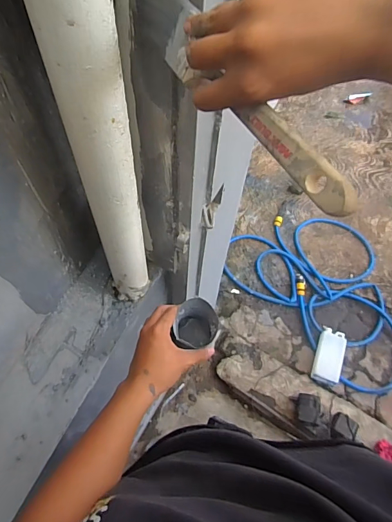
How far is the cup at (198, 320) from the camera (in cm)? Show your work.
Edge pixels: (196, 297), (196, 350)
Physical span ≈ 8.6 cm
Span in pixels = 350 - 297 = 53 px
Focal length ≈ 360 px
Depth = focal length × physical span / span in pixels = 360 × 8.6 / 53 = 58.4 cm
